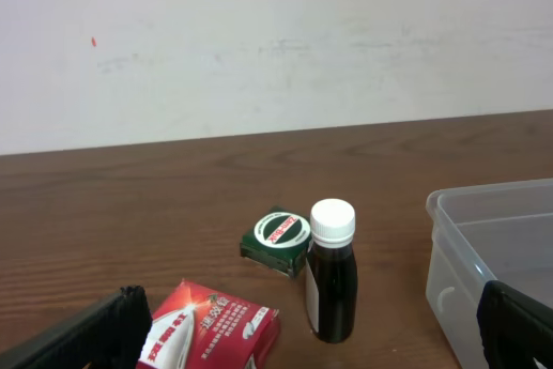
Q1. Of the white cap near (333, 221) and the red box near (209, 329), which is closer to the fingertips on the gripper?
A1. white cap

Q2. Can you tell me whether moving the gripper 10 cm forward would leave its fingertips short of the small green box near (277, 240)? (yes/no)
A2. yes

Q3. With the red box near (209, 329) as the reference, is the small green box near (277, 240) down or up on screen?
A3. up

Q4. right or left: which way should the small green box near (277, 240) be moved, in this photo, to come into line with the gripper?
A4. right

